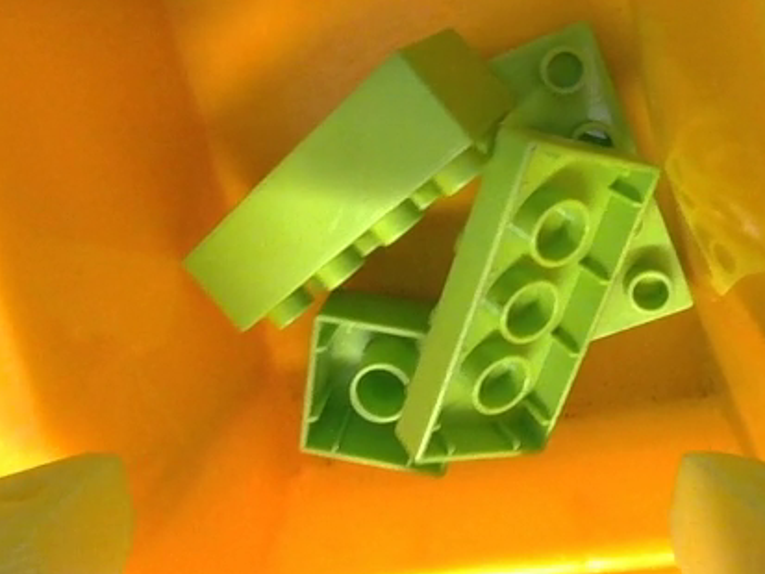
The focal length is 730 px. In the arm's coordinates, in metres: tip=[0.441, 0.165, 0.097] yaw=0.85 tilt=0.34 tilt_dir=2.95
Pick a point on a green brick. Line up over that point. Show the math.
Green brick: at (404, 143)
Spot straight below the gripper: (436, 372)
Gap right in the image ≈ -0.004 m
Gap up in the image ≈ 0.042 m
Image right, in the arm's axes = (cos(yaw), sin(yaw)) = (cos(0.85), sin(0.85)) = (0.660, 0.751)
Image up, in the arm's axes = (-sin(yaw), cos(yaw)) = (-0.751, 0.660)
Move = gap right * image right + gap up * image up = -0.004 * (0.660, 0.751) + 0.042 * (-0.751, 0.660) = (-0.034, 0.025) m
Target = tip + move = (0.441, 0.165) + (-0.034, 0.025) = (0.407, 0.190) m
Length of the move = sqrt((-0.034)^2 + 0.025^2) = 0.042 m
Lined up already (within 0.02 m)? 0.042 >= 0.02, so no
